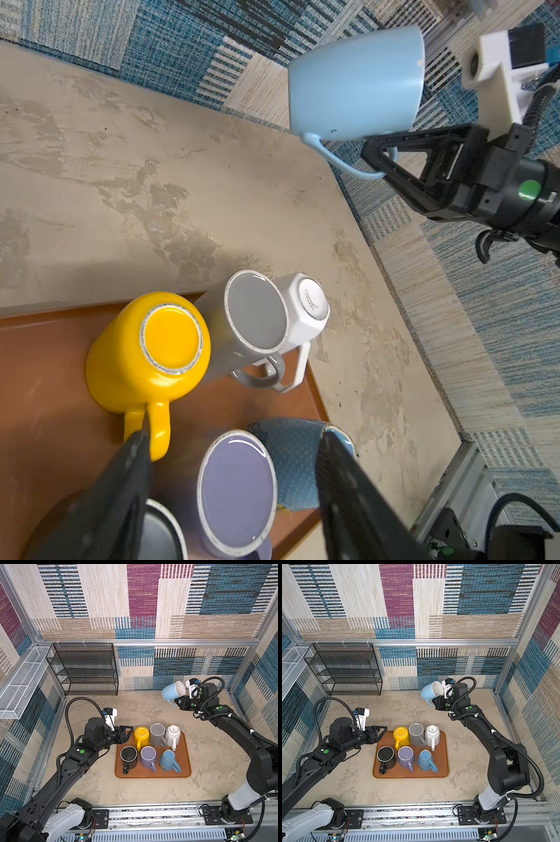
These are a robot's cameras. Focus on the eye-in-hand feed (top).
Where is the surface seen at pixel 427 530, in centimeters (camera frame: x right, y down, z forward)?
(21.2, 34.4, 50.9)

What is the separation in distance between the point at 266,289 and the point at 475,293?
0.565m

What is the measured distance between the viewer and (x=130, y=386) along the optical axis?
0.214m

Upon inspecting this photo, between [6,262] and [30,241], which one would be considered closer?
[6,262]

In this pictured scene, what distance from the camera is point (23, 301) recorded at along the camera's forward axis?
252mm

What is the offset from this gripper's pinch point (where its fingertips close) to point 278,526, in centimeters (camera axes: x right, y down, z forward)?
(1.0, 19.5, 24.7)

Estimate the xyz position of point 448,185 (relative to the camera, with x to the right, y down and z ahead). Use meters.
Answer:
(0.135, -0.073, 0.277)

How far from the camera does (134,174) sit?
39.0 cm

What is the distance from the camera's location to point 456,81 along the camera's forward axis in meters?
0.684

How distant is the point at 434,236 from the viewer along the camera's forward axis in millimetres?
737

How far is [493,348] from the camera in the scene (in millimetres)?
685

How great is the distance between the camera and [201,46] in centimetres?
49.1

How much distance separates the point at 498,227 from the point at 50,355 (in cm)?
40.2

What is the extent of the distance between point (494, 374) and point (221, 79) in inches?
29.51

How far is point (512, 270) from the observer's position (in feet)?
2.143

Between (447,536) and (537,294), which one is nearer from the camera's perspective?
(447,536)

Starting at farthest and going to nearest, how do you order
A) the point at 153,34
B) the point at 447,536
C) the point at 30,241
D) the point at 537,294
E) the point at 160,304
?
1. the point at 537,294
2. the point at 447,536
3. the point at 153,34
4. the point at 30,241
5. the point at 160,304

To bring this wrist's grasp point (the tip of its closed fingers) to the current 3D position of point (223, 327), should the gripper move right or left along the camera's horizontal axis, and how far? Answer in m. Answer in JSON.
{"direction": "left", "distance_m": 0.035}

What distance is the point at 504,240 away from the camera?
1.015 ft

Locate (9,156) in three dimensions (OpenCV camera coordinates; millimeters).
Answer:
(-282, -121, 288)

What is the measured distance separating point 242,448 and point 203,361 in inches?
2.84

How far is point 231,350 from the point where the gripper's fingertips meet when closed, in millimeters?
175

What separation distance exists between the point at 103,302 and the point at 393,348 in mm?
548

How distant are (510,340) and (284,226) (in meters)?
0.479

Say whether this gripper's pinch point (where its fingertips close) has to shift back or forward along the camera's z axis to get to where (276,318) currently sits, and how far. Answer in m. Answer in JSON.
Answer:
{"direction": "forward", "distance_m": 0.202}

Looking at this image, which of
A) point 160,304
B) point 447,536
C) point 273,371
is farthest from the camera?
point 447,536
